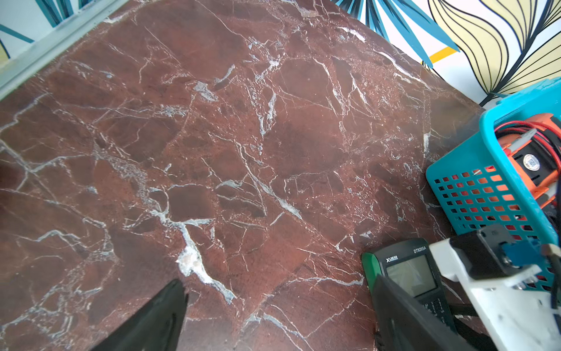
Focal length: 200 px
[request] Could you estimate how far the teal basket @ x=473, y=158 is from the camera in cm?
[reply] ~22.9 cm
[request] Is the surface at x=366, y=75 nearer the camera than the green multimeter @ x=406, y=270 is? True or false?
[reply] false
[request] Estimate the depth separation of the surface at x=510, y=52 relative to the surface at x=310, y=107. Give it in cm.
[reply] ~6.3 cm
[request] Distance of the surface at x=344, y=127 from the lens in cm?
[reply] ~28.7 cm
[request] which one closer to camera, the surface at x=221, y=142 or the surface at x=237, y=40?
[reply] the surface at x=221, y=142
